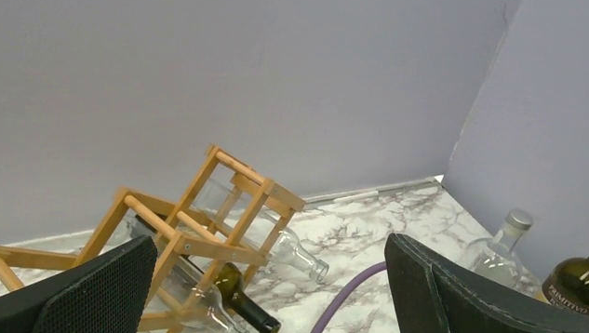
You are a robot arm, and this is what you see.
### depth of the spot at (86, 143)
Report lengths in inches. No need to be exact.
26 inches

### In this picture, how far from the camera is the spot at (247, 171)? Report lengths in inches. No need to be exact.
22 inches

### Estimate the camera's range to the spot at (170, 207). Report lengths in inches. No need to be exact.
23 inches

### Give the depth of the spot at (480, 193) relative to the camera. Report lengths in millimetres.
962 millimetres

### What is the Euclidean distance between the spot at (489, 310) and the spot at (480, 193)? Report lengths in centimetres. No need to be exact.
97 centimetres

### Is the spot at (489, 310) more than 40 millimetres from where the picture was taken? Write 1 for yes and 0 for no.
1

